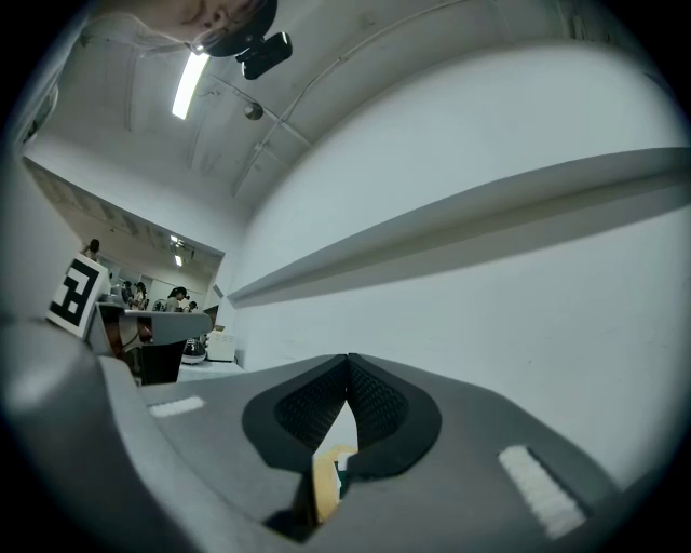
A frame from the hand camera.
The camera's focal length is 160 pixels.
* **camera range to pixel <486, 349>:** 34 centimeters
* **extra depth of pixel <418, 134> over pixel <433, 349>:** 9 centimeters
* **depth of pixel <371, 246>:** 66 centimeters
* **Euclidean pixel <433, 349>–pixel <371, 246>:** 44 centimeters
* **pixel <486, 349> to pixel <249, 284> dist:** 155 centimeters
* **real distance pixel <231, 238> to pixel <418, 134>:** 264 centimeters
